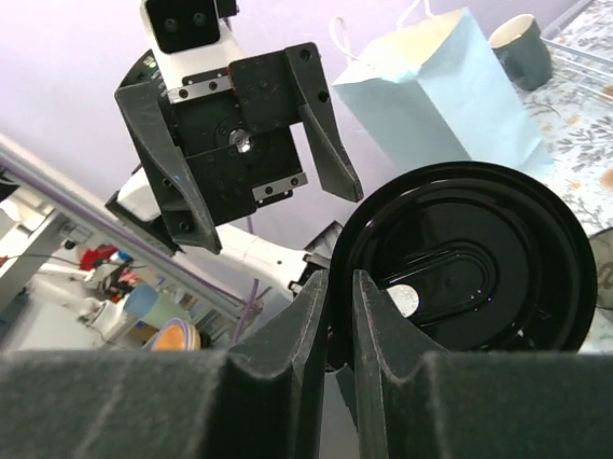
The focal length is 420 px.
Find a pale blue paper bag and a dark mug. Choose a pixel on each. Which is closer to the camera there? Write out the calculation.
Pale blue paper bag: pixel (429, 91), depth ≈ 48.7 cm
Dark mug: pixel (518, 45), depth ≈ 69.9 cm
Comparison: 48.7 < 69.9
Closer to the camera: pale blue paper bag
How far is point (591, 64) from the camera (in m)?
0.704
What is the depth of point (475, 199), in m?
0.140
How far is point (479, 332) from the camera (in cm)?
15.0
